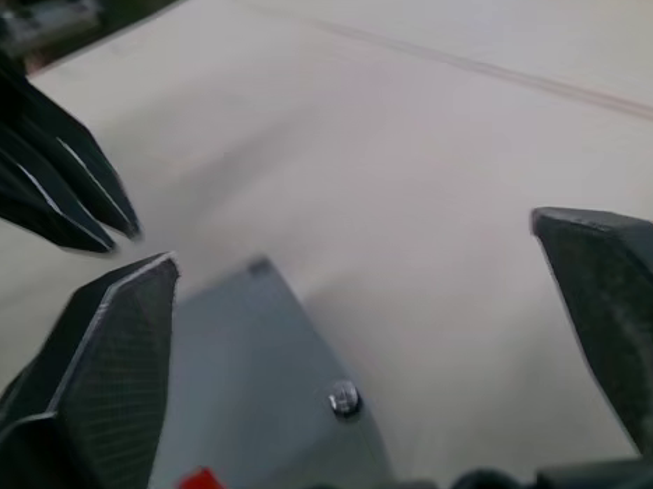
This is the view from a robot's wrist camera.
Operator: Find the depth of pixel (546,231). Round it. Say it as you would aloud.
Robot: four inches
Operator: Taking depth into account, what's the distance between pixel (546,231) and pixel (34,224)? Round it. Say it as you would aloud.
Robot: five inches
Operator: Along the viewing direction, how far away is pixel (635,312)? Round it. Say it as you would aloud.
Robot: three inches
Operator: Which one is deeper in the image, pixel (636,277) or pixel (432,417)?
Robot: pixel (432,417)
Operator: Which is further off, pixel (65,214) or pixel (104,401)?
Robot: pixel (65,214)
Operator: Please compute the straight-line distance between pixel (636,277) and pixel (432,417). Round it. Say it as you would aloud.
Robot: four inches
Operator: depth of pixel (34,224)
Round it. Say it as you would aloud.
Robot: five inches
Operator: Can you measure pixel (104,401) to pixel (65,214)? Round it. Say it as you would aloud.
Robot: three inches
